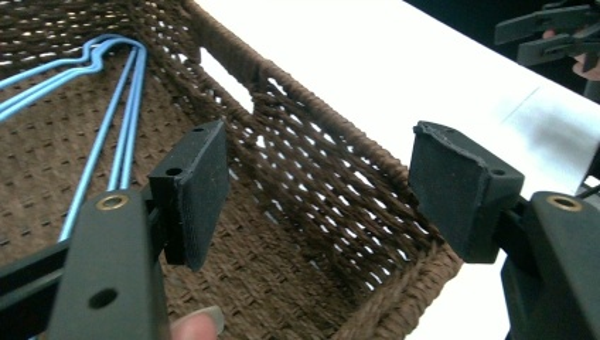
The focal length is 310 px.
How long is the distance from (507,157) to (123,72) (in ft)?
1.436

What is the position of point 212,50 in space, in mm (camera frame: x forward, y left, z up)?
(225, 64, 88)

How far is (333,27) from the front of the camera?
0.489 meters

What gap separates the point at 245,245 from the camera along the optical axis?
226 mm

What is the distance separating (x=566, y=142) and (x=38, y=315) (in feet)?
1.784

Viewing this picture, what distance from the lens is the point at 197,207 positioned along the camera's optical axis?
82mm

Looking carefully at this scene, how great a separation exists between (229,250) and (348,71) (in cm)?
29.5

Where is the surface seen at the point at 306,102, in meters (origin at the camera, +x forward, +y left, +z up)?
(0.174, -0.004, 0.038)

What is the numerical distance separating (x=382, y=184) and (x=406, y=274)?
4.3 cm

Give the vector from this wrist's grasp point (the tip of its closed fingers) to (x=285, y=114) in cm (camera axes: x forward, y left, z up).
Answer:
(8.5, 1.4, 3.0)

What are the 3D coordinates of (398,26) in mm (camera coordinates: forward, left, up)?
(541, -174, 255)

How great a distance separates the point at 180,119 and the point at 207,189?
0.230m

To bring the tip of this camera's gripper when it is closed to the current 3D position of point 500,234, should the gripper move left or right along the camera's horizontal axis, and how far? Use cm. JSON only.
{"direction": "right", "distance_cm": 4.7}

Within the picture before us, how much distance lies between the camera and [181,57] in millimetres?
265

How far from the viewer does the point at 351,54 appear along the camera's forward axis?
44.5 centimetres

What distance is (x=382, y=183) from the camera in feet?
0.503

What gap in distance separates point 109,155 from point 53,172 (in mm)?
40

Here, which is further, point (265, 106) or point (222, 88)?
point (222, 88)

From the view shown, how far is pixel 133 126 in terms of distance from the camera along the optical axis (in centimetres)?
27.1

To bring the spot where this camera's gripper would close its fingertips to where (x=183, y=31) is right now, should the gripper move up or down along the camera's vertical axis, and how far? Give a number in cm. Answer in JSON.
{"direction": "up", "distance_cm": 10.6}

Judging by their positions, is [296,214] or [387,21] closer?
[296,214]

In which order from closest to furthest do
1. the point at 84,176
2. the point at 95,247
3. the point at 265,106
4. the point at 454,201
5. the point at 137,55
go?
1. the point at 95,247
2. the point at 454,201
3. the point at 265,106
4. the point at 84,176
5. the point at 137,55

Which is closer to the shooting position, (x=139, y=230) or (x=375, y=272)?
(x=139, y=230)

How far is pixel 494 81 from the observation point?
47.9 centimetres

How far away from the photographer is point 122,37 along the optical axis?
33.7 cm

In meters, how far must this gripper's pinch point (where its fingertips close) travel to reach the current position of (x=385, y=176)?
0.056

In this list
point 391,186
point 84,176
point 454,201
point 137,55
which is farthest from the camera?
point 137,55
